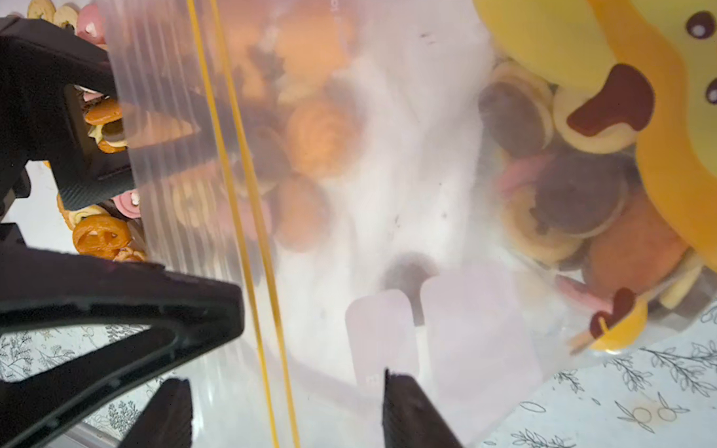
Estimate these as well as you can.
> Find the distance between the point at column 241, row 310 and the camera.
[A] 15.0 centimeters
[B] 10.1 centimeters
B
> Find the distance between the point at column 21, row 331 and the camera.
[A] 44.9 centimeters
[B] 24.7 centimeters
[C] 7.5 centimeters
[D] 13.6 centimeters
C
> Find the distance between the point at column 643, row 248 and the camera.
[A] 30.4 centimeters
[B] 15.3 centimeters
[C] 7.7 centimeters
B
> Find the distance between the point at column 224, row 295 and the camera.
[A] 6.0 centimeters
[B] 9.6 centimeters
B
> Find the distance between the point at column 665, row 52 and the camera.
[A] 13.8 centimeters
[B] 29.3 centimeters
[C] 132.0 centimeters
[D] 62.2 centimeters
A
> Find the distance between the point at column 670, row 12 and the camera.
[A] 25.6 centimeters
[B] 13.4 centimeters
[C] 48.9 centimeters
B
